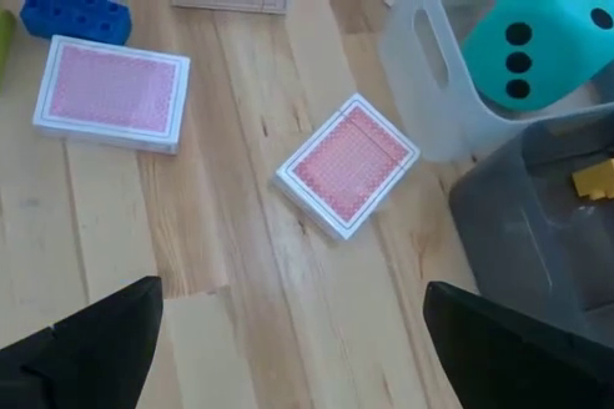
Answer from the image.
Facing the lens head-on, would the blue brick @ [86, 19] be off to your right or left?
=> right
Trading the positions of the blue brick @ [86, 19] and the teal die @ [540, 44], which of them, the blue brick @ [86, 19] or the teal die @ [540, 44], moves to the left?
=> the teal die
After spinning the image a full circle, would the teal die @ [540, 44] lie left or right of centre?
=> right
